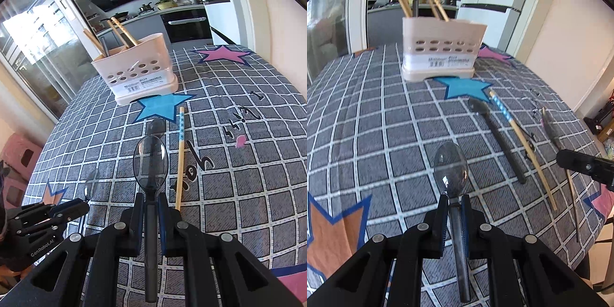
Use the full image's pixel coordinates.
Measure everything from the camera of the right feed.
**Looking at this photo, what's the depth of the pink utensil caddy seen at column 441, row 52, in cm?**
Maybe 22.0 centimeters.

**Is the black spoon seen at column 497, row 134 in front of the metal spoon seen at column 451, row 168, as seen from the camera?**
No.

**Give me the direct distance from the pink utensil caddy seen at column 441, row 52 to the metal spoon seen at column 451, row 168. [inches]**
That's roughly 8.4 inches.

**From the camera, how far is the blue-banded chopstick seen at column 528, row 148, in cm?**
Roughly 20.2 centimeters from the viewpoint.

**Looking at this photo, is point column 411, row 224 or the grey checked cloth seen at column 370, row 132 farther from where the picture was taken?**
I'd go with the grey checked cloth seen at column 370, row 132.

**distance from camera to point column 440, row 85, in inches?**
Close to 9.9 inches.

